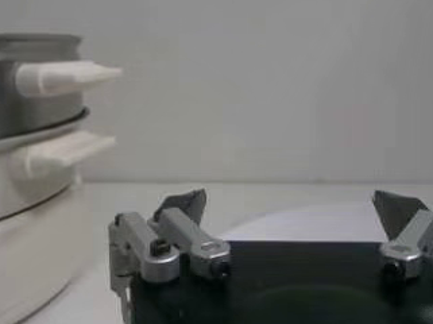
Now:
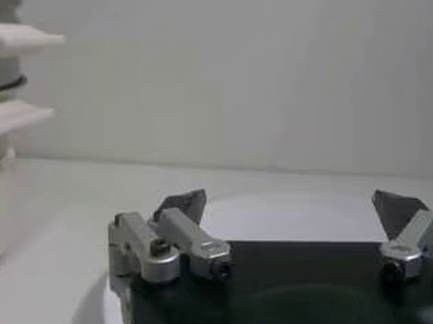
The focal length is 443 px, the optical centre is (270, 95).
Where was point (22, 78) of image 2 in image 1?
[85, 110]
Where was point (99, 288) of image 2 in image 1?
hidden
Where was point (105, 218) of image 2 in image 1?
hidden
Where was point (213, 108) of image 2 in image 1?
[256, 125]
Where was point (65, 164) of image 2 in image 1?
[119, 186]
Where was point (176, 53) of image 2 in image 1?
[217, 74]
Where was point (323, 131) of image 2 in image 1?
[365, 141]
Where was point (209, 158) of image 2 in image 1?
[255, 174]
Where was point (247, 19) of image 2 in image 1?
[284, 37]
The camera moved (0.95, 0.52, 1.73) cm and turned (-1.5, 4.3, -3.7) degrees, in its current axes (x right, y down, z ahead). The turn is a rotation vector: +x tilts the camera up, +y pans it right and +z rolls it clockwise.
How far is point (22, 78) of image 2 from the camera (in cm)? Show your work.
Match in image 1: (85, 110)
Lens distortion: small
With the camera's turn undone = (85, 110) rotated by (1.5, -4.3, 3.7) degrees = (44, 85)
Parallax in x = 44 - 22 = 22 px
Pixels from centre = 44 - 270 = -226 px
Depth = (focal length * move right - pixels from centre * move ahead) / parallax = (443 * 0.95 - (-226) * 1.73) / 22 = (420.85 - (-390.98)) / 22 = 811.83 / 22 = 36.9 cm
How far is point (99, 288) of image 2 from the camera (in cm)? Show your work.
Match in image 1: hidden, so can't triangulate
Depth by eye ~ 34.4 cm
